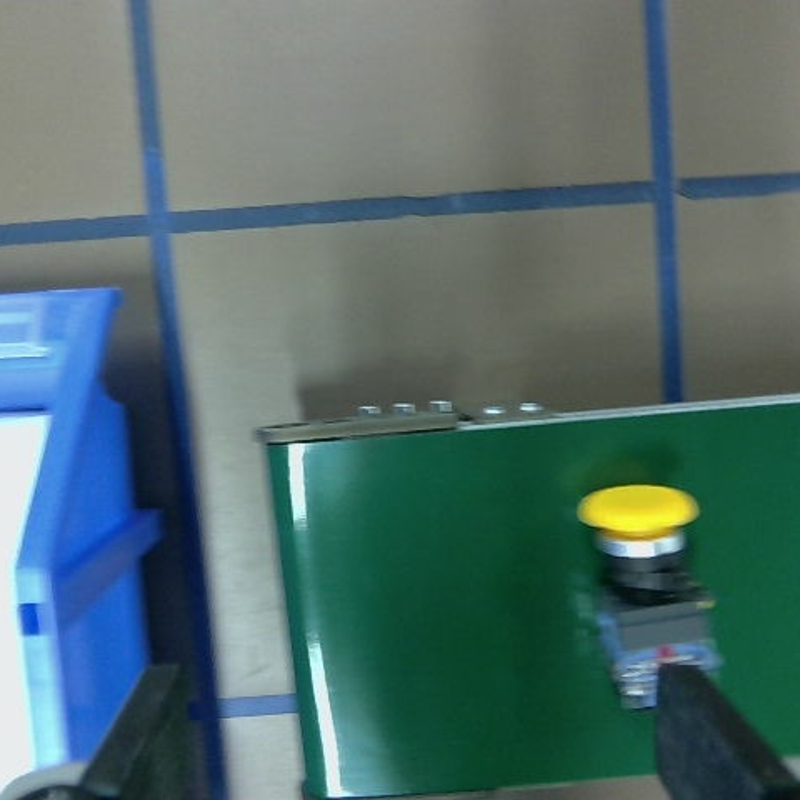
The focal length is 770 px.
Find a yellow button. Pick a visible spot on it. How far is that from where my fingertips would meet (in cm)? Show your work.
Where the fingertips would meet: pixel (427, 680), depth ≈ 16.0 cm
Yellow button: pixel (639, 509), depth ≈ 29.5 cm
Ahead = object depth - fingertip depth = 29.5 - 16.0 = 13.5 cm
Right of the fingertips ≈ 9.1 cm
Down from the fingertips ≈ -1.7 cm
Straight-line distance = sqrt(ahead^2 + right^2 + down^2) = sqrt(13.5^2 + 9.1^2 + (-1.7)^2) = 16.4 cm
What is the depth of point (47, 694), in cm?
24.2
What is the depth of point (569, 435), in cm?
30.4
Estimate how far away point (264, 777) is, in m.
0.39
